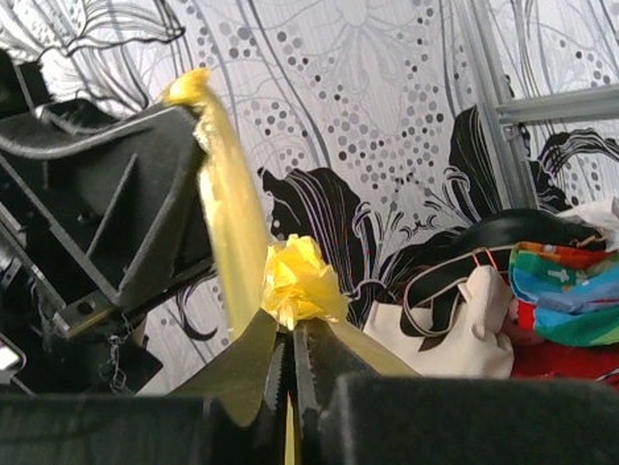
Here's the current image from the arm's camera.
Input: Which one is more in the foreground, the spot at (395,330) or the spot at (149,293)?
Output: spot at (149,293)
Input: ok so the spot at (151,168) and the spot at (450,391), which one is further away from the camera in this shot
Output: spot at (151,168)
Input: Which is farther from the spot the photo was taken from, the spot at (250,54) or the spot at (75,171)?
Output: spot at (250,54)
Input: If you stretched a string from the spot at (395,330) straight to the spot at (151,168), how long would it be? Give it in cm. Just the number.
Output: 72.5
